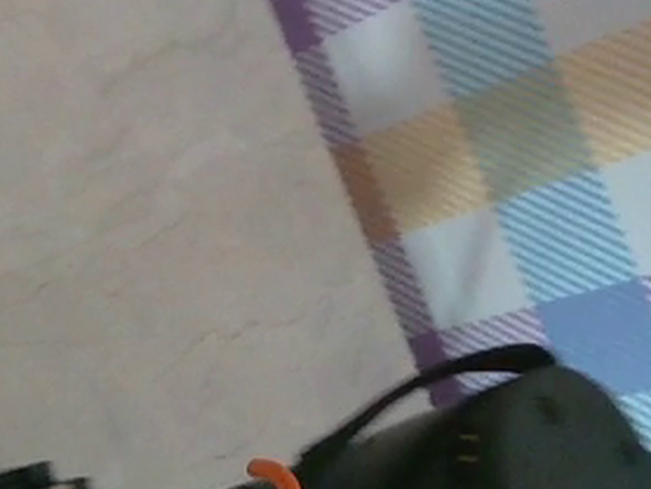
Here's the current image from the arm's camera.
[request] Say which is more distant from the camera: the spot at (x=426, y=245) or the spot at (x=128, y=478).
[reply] the spot at (x=426, y=245)
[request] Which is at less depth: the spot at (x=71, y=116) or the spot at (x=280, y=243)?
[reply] the spot at (x=71, y=116)
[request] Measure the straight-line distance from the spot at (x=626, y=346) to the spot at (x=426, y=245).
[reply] around 17.4 centimetres
